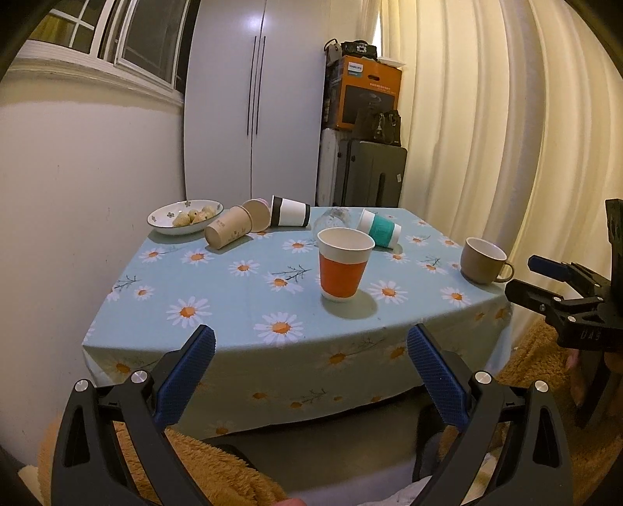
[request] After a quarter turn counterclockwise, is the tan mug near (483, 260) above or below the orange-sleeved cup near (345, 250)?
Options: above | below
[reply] above
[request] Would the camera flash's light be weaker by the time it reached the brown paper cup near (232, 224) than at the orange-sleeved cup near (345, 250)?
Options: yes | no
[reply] yes
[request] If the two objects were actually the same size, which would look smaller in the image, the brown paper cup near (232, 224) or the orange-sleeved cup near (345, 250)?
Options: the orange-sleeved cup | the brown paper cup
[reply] the brown paper cup
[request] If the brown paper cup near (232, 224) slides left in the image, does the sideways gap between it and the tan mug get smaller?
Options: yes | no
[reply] no
